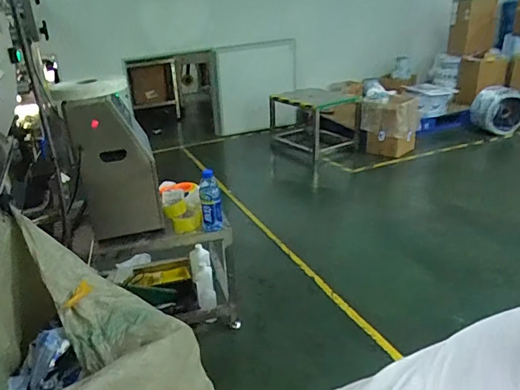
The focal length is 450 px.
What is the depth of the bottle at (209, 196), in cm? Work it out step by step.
Edges: (207, 168), (214, 231)
Physical size ≈ 24.4 cm
Apparent size = √((214 - 207)² + (231 - 168)²) = 63 px
Depth = focal length × physical size / apparent size = 450 × 24.4 / 63 = 174.3 cm
